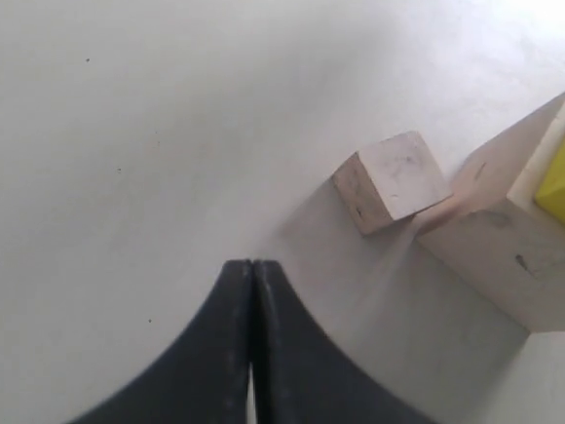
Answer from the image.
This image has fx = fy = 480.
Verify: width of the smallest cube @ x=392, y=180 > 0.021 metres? yes
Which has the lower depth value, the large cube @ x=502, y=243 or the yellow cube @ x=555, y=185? Should be the yellow cube.
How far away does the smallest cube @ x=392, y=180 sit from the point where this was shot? Approximately 0.240 metres.
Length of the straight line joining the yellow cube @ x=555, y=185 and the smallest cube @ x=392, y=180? About 0.069 metres.
